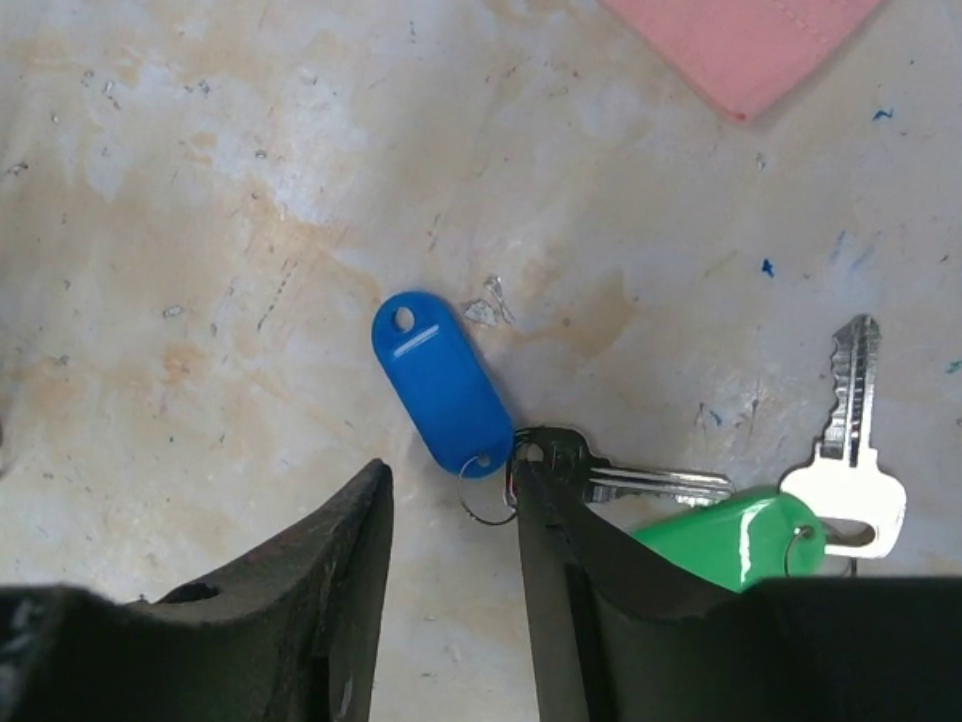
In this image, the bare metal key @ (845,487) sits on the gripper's right.
